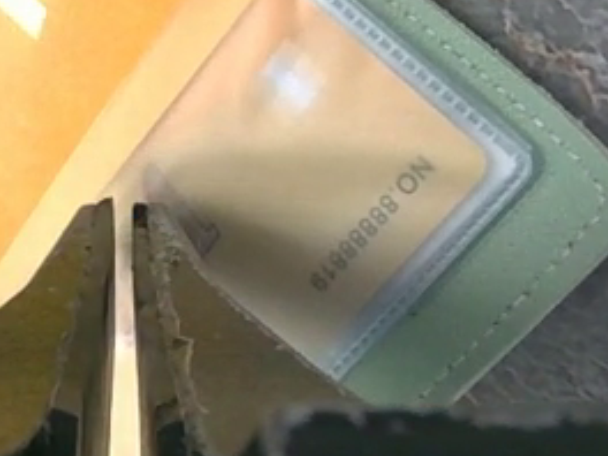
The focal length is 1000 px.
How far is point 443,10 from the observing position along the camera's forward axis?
13.6 cm

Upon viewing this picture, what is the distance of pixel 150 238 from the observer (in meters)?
0.133

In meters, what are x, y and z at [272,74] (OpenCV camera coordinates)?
(-0.005, -0.022, 0.141)

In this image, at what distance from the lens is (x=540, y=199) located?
13.6 centimetres

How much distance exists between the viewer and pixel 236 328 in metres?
0.097

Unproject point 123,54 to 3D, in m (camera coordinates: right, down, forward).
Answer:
(-0.027, -0.026, 0.144)

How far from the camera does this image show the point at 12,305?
0.331ft

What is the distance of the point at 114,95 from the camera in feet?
0.481

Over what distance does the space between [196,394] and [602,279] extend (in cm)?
7.6

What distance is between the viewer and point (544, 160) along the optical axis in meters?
0.135

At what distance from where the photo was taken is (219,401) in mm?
79

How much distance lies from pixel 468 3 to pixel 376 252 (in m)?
0.036

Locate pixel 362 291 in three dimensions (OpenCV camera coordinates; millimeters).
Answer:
(8, 9, 145)

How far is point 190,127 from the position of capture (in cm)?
14.6
